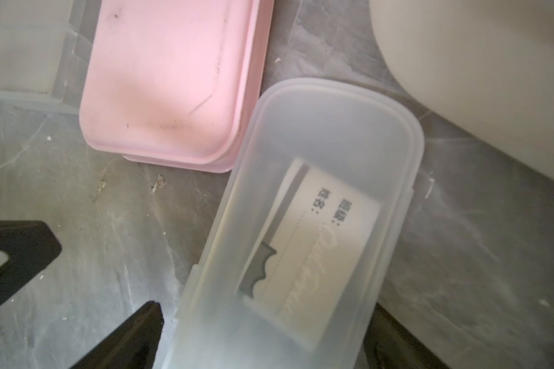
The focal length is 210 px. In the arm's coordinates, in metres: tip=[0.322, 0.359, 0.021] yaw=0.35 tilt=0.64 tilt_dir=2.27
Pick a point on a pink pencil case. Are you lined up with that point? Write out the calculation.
Pink pencil case: pixel (170, 75)
Spot straight below the gripper: (264, 300)
Offset right in the picture ≈ -0.039 m
Offset up in the picture ≈ 0.103 m
Picture right, in the arm's axes = (cos(yaw), sin(yaw)) = (cos(0.35), sin(0.35)) = (0.939, 0.343)
Picture up, in the arm's axes = (-sin(yaw), cos(yaw)) = (-0.343, 0.939)
Move = offset right · picture right + offset up · picture up = -0.039 · (0.939, 0.343) + 0.103 · (-0.343, 0.939) = (-0.072, 0.083) m
Goal = tip + move = (0.322, 0.359) + (-0.072, 0.083) = (0.250, 0.442) m
Length of the move = √((-0.072)² + 0.083²) = 0.110 m
Lined up (within 0.02 m)? 0.110 ≥ 0.02, so no
